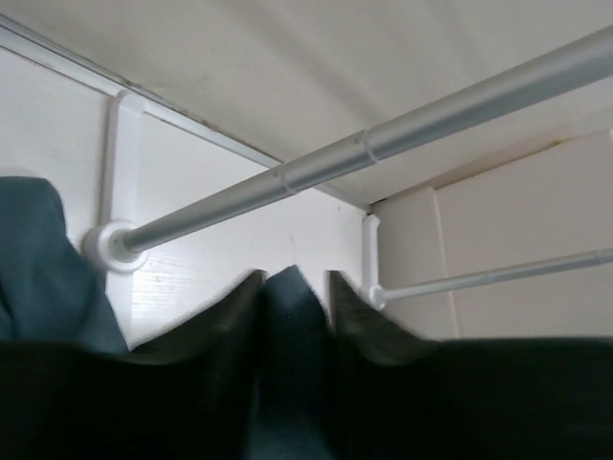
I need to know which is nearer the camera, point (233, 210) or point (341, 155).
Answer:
point (341, 155)
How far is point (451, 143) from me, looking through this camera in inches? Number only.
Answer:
27.5
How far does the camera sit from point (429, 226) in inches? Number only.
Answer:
32.8
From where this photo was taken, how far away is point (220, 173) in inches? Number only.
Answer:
21.7
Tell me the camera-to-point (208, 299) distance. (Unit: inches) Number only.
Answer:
19.1
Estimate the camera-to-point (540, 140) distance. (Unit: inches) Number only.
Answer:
27.8
